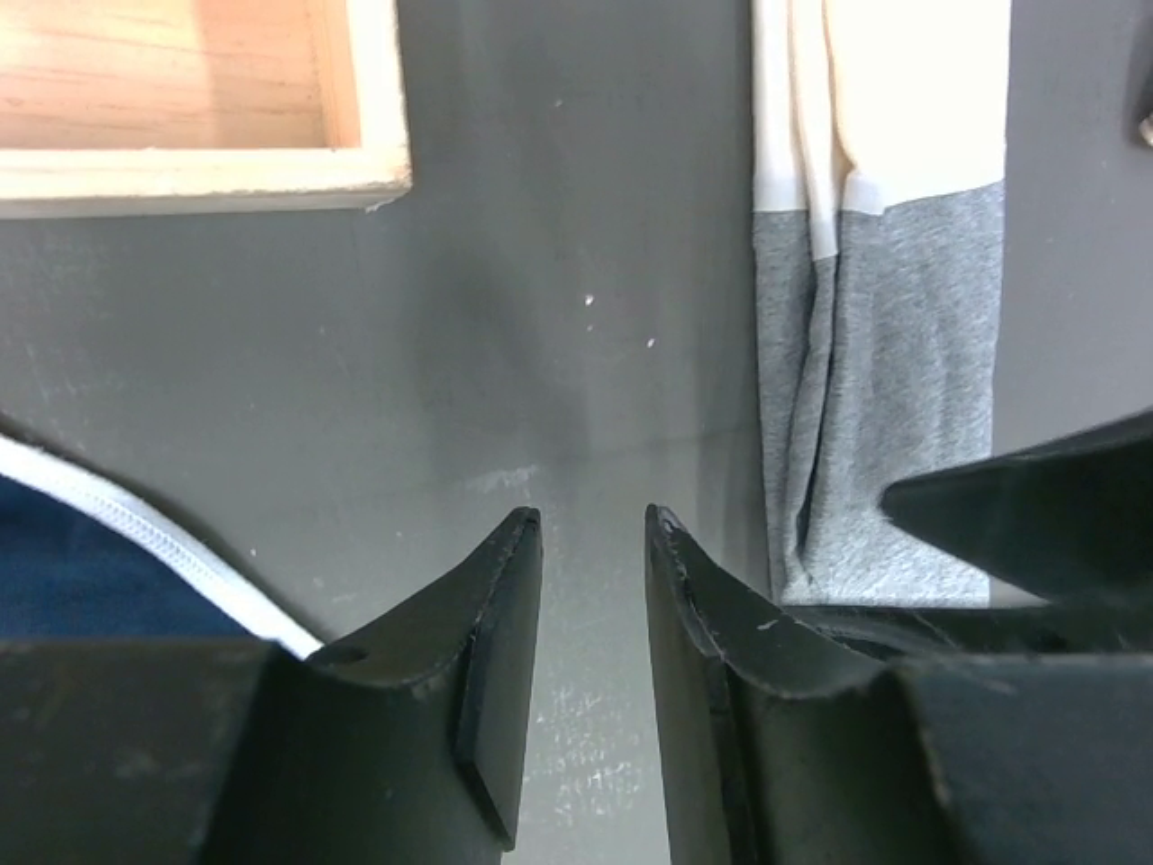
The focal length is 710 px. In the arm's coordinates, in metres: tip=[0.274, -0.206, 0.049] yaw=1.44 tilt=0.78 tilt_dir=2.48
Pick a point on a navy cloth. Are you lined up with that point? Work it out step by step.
Navy cloth: at (74, 577)
Going straight down, the gripper lands at: (530, 481)
Offset right in the picture ≈ -0.098 m
Offset up in the picture ≈ -0.005 m
Picture right, in the arm's axes = (cos(yaw), sin(yaw)) = (cos(1.44), sin(1.44)) = (0.130, 0.991)
Picture up, in the arm's axes = (-sin(yaw), cos(yaw)) = (-0.991, 0.130)
Move = offset right · picture right + offset up · picture up = -0.098 · (0.130, 0.991) + (-0.005) · (-0.991, 0.130) = (-0.008, -0.098) m
Goal = tip + move = (0.274, -0.206) + (-0.008, -0.098) = (0.266, -0.304) m
Length of the move = √((-0.008)² + (-0.098)²) = 0.098 m
Lined up (within 0.02 m)? 0.098 ≥ 0.02, so no
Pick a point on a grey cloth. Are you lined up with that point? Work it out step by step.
Grey cloth: at (874, 334)
Going straight down, the gripper lands at: (530, 481)
Offset right in the picture ≈ 0.100 m
Offset up in the picture ≈ 0.035 m
Picture right, in the arm's axes = (cos(yaw), sin(yaw)) = (cos(1.44), sin(1.44)) = (0.130, 0.991)
Picture up, in the arm's axes = (-sin(yaw), cos(yaw)) = (-0.991, 0.130)
Move = offset right · picture right + offset up · picture up = 0.100 · (0.130, 0.991) + 0.035 · (-0.991, 0.130) = (-0.022, 0.104) m
Goal = tip + move = (0.274, -0.206) + (-0.022, 0.104) = (0.252, -0.102) m
Length of the move = √((-0.022)² + 0.104²) = 0.106 m
Lined up (within 0.02 m)? 0.106 ≥ 0.02, so no
